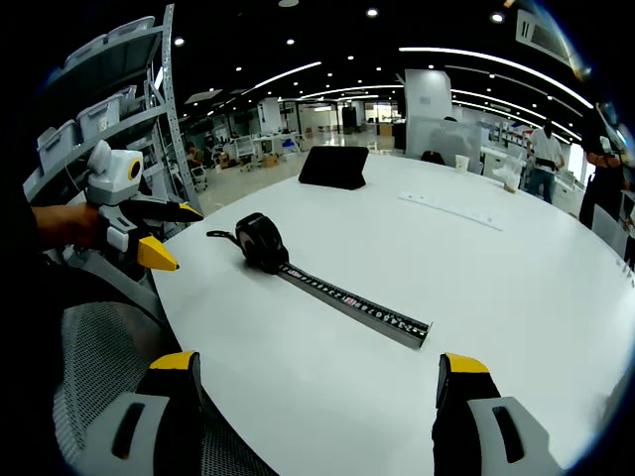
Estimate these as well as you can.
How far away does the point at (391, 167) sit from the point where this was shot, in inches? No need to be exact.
32 in.
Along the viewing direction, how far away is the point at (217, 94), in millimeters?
3715 mm.
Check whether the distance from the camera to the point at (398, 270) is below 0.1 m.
No.
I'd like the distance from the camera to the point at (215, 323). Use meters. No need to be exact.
0.25 m.
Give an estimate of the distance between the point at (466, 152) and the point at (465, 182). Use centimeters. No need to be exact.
40 cm.
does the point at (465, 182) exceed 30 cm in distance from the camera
Yes.
